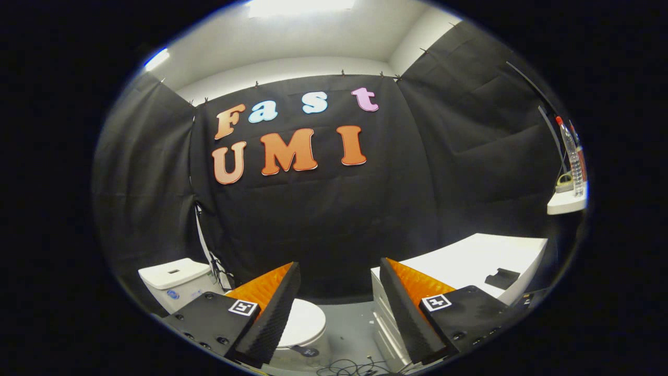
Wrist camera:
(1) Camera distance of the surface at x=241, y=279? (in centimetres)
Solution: approx. 111.8 centimetres
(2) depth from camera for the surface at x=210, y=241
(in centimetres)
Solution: approx. 113.0 centimetres
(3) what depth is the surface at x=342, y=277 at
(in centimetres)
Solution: approx. 104.5 centimetres
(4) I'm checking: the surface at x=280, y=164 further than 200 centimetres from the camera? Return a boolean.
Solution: false
